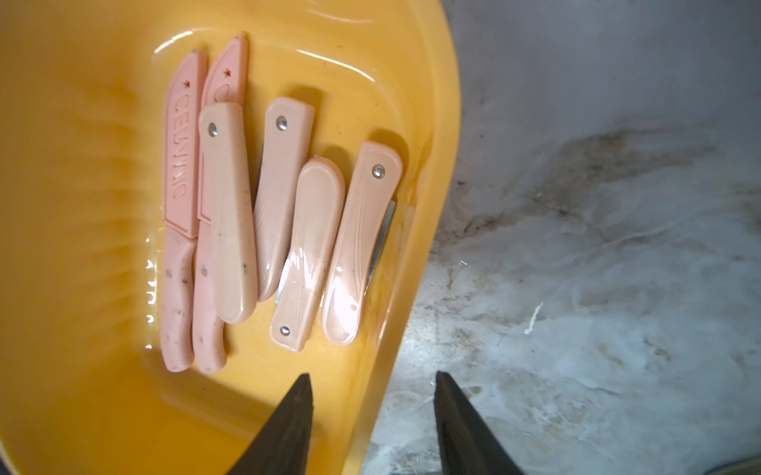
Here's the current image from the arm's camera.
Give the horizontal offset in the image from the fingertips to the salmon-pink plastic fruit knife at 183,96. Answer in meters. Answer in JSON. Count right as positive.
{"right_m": -0.094}
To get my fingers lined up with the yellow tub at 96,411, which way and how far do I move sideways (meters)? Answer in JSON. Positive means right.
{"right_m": -0.153}
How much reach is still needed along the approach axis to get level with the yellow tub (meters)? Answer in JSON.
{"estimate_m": 0.026}
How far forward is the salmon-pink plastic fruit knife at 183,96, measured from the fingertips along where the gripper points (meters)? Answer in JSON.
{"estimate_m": 0.080}
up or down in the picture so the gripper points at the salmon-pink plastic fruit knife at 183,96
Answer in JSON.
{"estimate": "up"}
